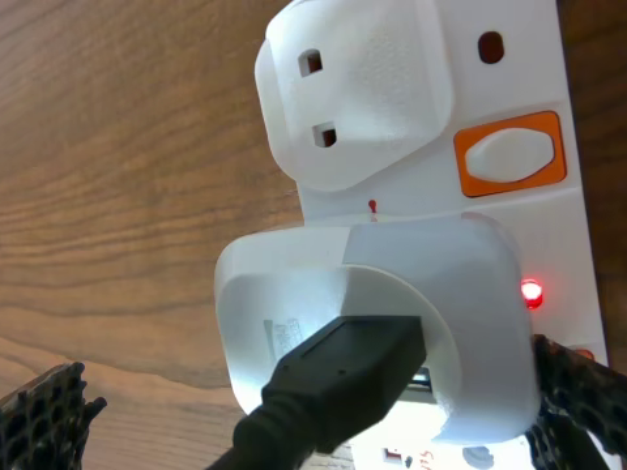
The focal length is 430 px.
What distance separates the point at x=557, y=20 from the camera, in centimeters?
9.5 centimeters
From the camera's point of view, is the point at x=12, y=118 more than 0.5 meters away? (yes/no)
no
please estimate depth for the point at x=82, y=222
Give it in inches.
7.9 inches
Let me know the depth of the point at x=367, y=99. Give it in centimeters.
10.1 centimeters
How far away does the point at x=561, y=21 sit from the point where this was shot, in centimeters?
10.6 centimeters
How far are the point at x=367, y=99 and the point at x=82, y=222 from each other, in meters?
0.163 meters
